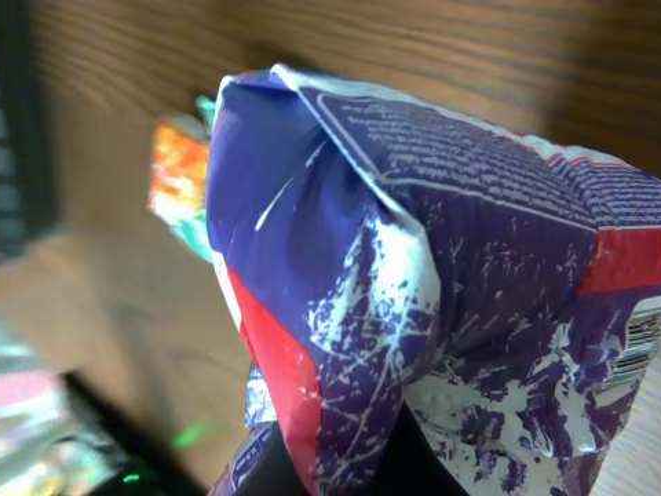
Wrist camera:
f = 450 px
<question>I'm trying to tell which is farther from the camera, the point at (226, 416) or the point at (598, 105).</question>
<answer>point at (226, 416)</answer>
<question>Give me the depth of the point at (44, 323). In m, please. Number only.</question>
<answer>0.646</answer>
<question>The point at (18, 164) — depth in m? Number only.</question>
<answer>0.430</answer>
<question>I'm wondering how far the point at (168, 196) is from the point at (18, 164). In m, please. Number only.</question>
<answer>0.234</answer>
